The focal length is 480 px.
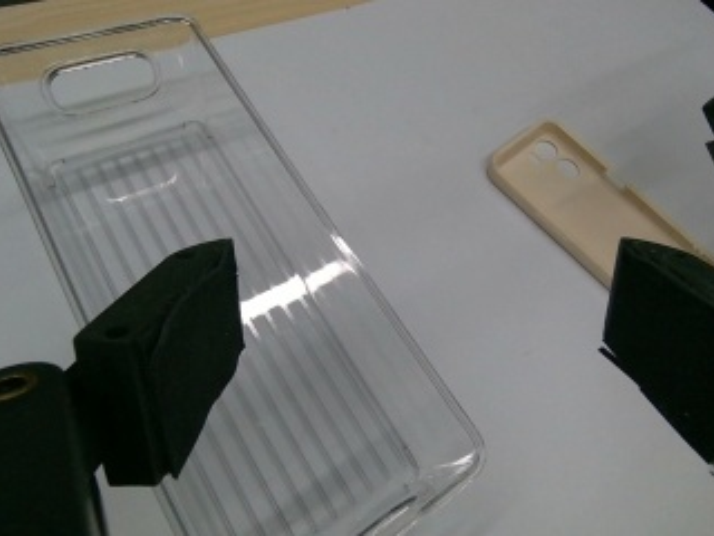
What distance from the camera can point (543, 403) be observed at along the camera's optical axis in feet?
0.852

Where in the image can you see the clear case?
(282, 345)

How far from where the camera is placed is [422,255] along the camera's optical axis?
0.291 m

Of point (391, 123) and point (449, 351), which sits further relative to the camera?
point (391, 123)

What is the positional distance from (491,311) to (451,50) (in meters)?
0.229

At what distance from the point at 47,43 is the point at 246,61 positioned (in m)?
0.140

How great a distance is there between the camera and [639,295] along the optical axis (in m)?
0.086

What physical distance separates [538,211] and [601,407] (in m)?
0.128

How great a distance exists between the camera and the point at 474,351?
0.877 feet

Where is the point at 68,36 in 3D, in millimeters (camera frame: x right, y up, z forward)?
(-130, 105, 227)

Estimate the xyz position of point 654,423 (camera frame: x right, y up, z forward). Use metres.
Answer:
(0.171, -0.089, 0.264)

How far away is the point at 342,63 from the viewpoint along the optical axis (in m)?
0.358

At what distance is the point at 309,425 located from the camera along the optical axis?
23.5cm

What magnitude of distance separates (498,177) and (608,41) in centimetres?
23.3

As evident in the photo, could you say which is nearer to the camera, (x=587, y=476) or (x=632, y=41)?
(x=587, y=476)

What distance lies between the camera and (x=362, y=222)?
296 mm

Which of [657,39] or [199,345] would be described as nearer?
[199,345]

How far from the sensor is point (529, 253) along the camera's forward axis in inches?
12.04
